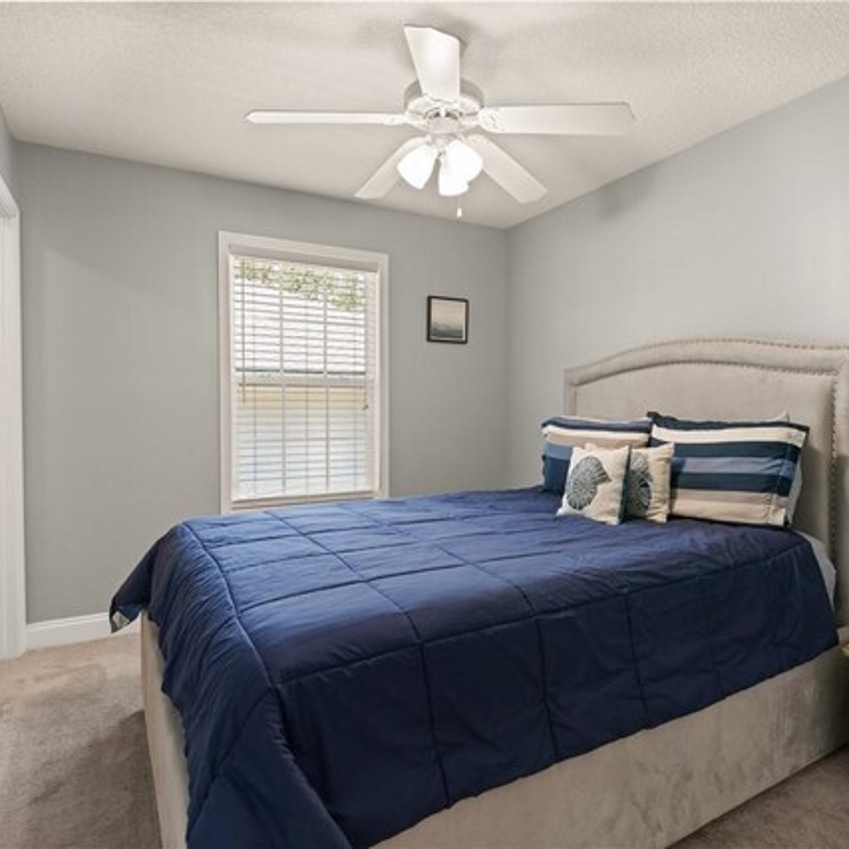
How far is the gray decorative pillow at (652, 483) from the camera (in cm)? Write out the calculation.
Opposite edges: (651, 447), (648, 520)
Actual size ≈ 29.7 cm
Size in the image = sqrt((651 - 648)^2 + (520 - 447)^2) = 73 px
Focal length ≈ 640 px
Distance = focal length * actual size / size in the image = 640 * 29.7 / 73 = 260.4 cm
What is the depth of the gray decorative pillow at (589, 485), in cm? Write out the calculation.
Opposite edges: (625, 446), (611, 524)
Actual size ≈ 32.3 cm
Size in the image = sqrt((625 - 611)^2 + (524 - 446)^2) = 79 px
Distance = focal length * actual size / size in the image = 640 * 32.3 / 79 = 261.7 cm
